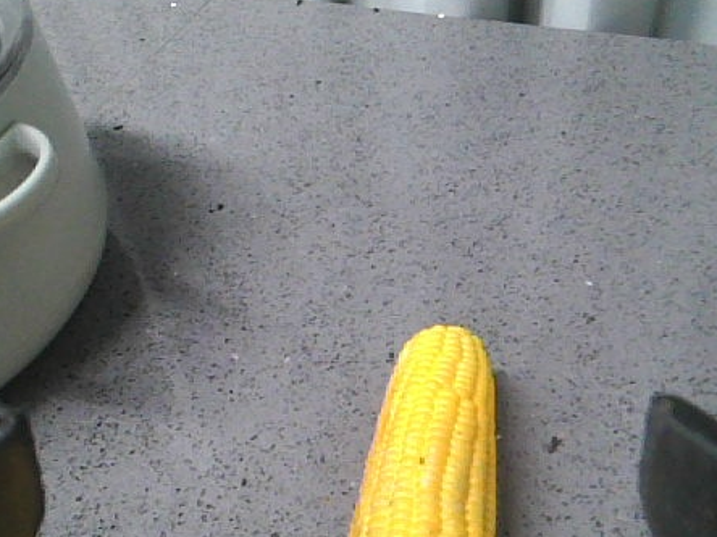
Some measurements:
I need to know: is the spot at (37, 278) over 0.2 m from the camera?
yes
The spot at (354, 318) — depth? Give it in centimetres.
38.8 cm
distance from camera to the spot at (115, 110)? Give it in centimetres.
52.5 cm
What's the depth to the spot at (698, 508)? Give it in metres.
0.091 m
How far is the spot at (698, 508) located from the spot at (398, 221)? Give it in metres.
0.349 m
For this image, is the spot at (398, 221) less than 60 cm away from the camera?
yes
